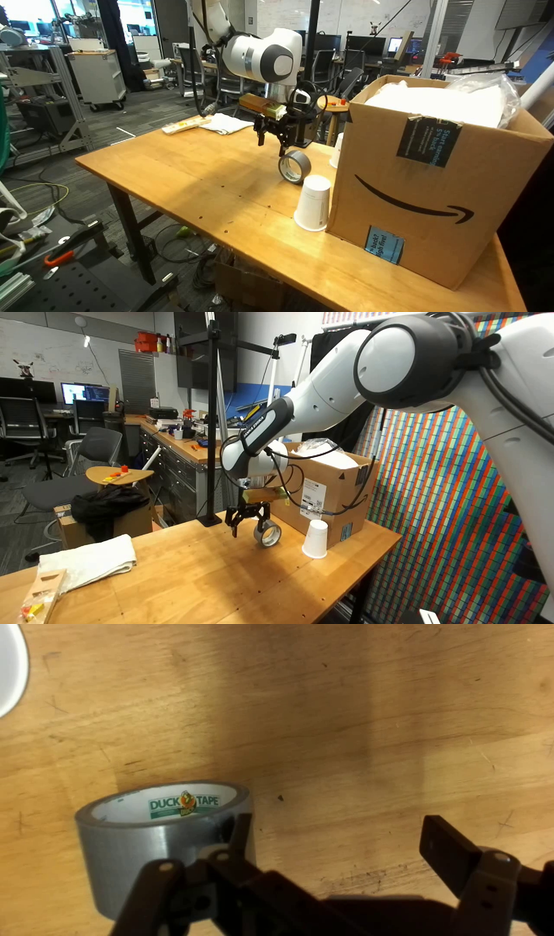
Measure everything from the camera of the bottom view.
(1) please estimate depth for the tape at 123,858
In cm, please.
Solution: 14 cm
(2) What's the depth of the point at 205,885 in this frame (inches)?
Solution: 4 in
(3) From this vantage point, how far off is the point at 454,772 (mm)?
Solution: 232 mm
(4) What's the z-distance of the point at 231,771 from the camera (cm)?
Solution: 22 cm
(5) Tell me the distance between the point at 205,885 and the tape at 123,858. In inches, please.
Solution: 2 in
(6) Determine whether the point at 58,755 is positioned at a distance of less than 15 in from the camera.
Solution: Yes
